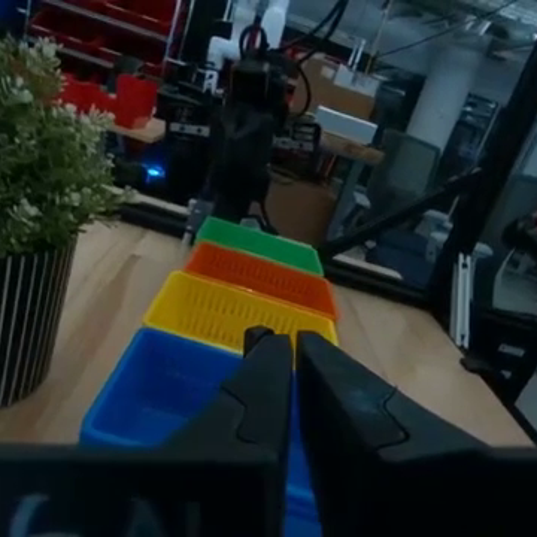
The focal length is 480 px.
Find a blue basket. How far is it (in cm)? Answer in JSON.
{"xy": [160, 388], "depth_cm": 30.3}
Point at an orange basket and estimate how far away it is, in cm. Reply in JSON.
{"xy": [249, 273], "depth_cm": 51.3}
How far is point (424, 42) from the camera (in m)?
3.972
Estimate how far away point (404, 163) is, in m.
2.224
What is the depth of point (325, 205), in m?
2.091
